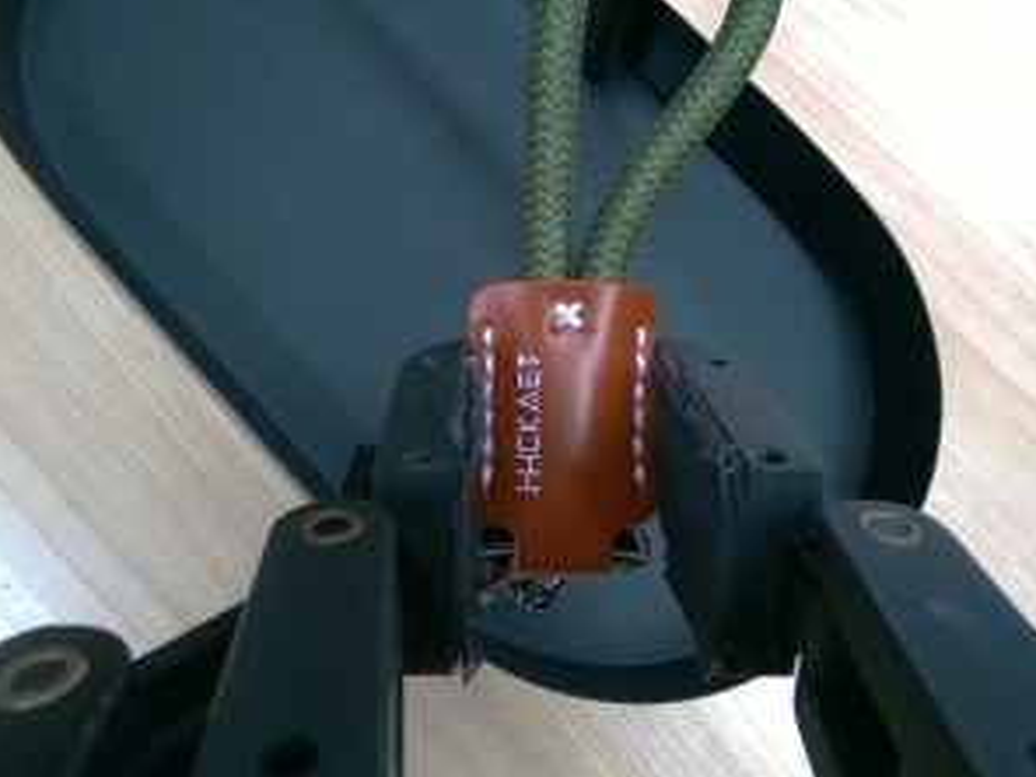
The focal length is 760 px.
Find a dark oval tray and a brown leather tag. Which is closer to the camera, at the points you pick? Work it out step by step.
Dark oval tray: pixel (257, 96), depth ≈ 22.6 cm
Brown leather tag: pixel (558, 334), depth ≈ 8.4 cm
Comparison: 8.4 < 22.6
Closer to the camera: brown leather tag
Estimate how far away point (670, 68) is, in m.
0.22
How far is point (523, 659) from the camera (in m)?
0.19
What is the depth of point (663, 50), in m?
0.22
